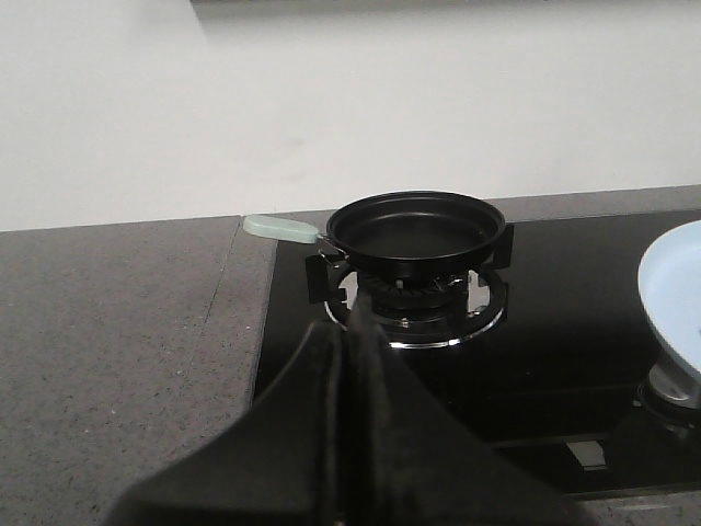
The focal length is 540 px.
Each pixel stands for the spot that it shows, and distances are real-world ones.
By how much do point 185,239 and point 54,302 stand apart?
18.0cm

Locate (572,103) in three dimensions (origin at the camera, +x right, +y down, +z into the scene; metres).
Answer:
(0.303, -0.185, 0.741)

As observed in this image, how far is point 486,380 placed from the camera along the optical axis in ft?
1.388

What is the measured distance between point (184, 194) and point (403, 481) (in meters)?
0.747

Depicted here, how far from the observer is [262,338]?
497mm

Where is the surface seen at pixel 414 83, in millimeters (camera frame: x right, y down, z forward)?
(84, -206, 716)

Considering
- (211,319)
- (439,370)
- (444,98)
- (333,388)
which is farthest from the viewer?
(444,98)

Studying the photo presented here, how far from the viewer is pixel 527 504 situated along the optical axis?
0.056 metres

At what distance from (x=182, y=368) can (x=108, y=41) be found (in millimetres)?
436

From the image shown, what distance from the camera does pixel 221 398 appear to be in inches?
16.87

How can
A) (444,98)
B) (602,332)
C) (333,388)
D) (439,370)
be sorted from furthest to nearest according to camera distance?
1. (444,98)
2. (602,332)
3. (439,370)
4. (333,388)

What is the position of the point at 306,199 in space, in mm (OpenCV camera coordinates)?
(-66, -56, 780)

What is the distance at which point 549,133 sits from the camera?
75.8cm

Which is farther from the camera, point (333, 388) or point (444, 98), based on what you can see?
point (444, 98)

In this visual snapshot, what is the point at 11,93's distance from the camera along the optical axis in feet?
2.248

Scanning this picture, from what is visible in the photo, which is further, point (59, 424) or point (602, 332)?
point (602, 332)

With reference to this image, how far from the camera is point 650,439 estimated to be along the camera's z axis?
36.1 centimetres

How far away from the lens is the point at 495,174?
2.561ft

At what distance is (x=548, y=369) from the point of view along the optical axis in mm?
431

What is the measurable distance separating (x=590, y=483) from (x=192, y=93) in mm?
614

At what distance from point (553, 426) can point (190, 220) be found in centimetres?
56.4

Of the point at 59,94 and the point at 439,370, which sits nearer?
the point at 439,370
